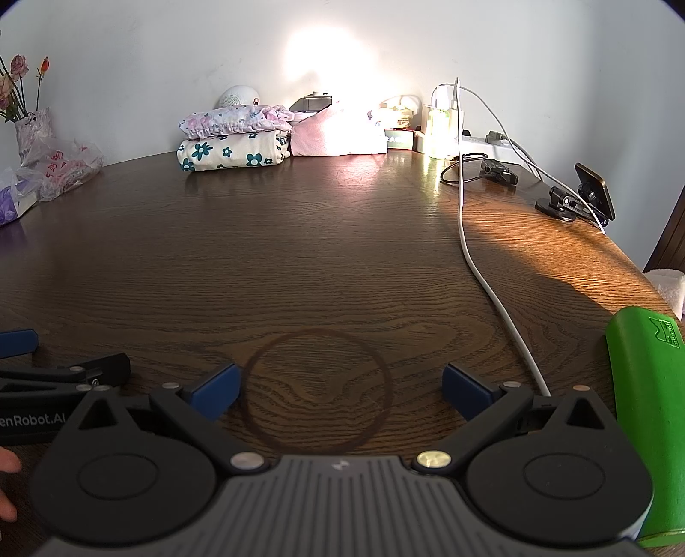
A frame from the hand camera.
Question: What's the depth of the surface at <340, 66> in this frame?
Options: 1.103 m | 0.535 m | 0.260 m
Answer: 0.535 m

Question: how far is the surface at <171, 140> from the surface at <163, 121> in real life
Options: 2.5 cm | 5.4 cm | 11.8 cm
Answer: 5.4 cm

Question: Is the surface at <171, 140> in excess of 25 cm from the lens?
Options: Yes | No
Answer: Yes

